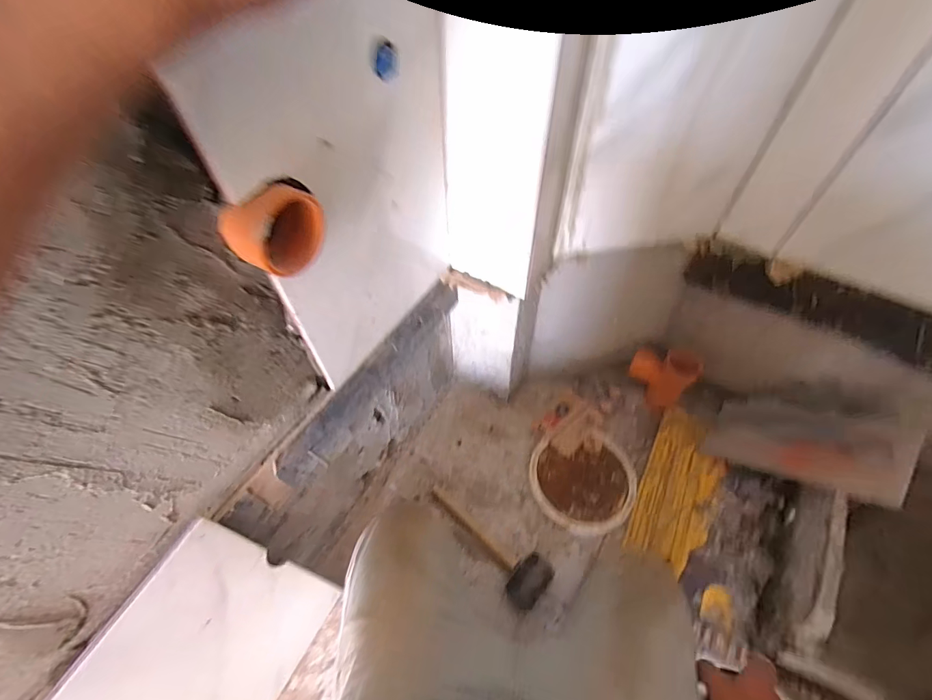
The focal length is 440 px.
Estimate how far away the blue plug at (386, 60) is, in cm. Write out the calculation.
Endpoints: (384, 38), (384, 81)
Actual span ≈ 3.5 cm
Span in pixels = 81 - 38 = 43 px
Depth = focal length * actual span / span in pixels = 440 * 3.5 / 43 = 35.8 cm
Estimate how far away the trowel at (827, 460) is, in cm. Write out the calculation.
Endpoints: (714, 416), (913, 476)
Actual span ≈ 36.4 cm
Span in pixels = sqrt((913 - 714)^2 + (476 - 416)^2) = 208 px
Depth = focal length * actual span / span in pixels = 440 * 36.4 / 208 = 77.0 cm
